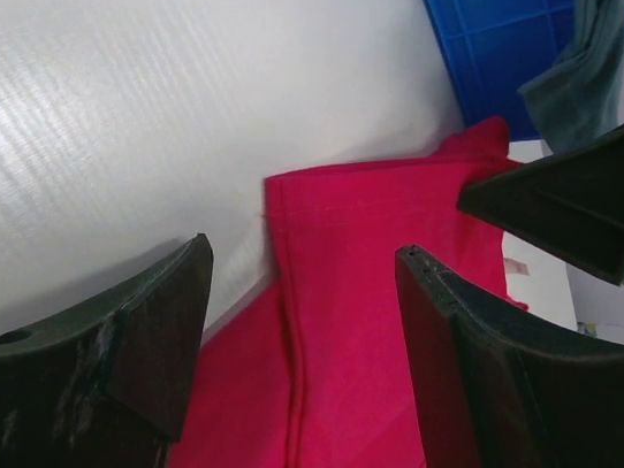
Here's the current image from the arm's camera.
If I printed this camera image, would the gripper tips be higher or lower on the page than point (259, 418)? Higher.
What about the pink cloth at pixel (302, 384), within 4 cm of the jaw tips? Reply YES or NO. NO.
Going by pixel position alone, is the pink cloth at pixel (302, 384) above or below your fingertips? Below.
